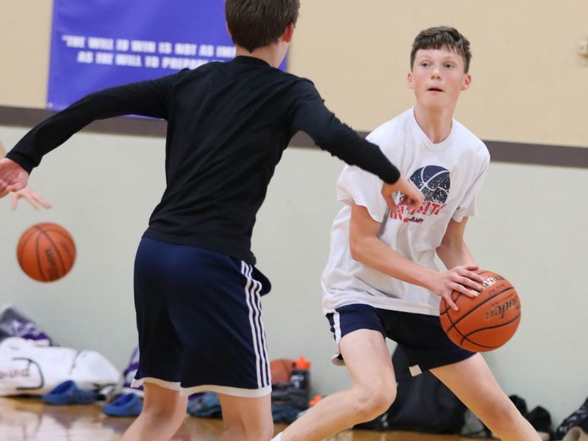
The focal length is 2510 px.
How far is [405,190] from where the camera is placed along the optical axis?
6523 millimetres

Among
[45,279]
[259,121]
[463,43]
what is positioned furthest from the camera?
[45,279]

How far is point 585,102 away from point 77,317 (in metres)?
4.04

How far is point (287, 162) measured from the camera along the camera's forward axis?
54.3 ft

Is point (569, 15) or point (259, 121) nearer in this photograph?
point (259, 121)

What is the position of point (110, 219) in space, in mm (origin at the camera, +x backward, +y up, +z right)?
(-17203, 5, -1256)

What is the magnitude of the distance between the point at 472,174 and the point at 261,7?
2.17 m

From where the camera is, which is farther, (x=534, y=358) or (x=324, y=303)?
(x=534, y=358)

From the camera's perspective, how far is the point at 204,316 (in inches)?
264

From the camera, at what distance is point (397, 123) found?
356 inches

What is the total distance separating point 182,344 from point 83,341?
416 inches

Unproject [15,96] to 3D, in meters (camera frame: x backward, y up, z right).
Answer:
(-17.50, 0.86, -1.94)

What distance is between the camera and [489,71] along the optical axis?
15703mm

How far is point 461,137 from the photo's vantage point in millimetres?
9054

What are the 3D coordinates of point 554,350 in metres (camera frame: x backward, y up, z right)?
(-15.50, -0.80, 1.61)

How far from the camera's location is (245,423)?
6.95 metres

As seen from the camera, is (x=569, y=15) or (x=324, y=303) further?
(x=569, y=15)

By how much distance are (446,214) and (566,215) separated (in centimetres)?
669

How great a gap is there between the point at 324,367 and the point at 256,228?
1098 millimetres

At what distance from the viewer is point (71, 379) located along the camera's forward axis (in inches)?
636

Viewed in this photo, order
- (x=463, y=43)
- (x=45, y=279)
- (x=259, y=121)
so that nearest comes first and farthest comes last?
(x=259, y=121), (x=463, y=43), (x=45, y=279)

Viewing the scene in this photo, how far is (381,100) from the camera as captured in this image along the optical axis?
16.1m

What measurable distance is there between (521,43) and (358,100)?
1.18m
